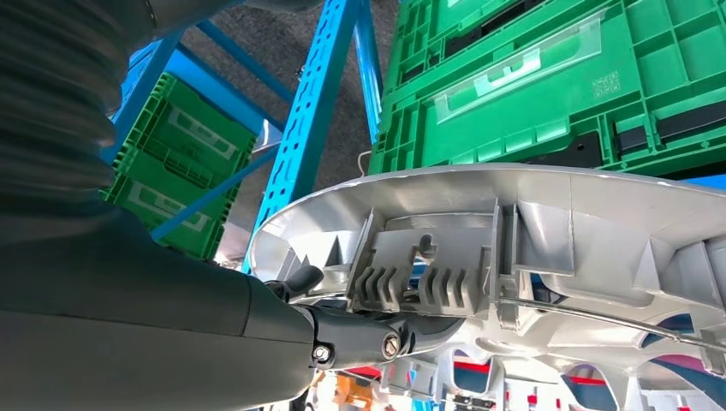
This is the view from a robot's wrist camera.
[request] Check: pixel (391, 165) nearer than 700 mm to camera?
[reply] yes
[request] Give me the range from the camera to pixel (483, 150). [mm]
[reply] 383
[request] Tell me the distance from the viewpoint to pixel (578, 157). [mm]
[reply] 305
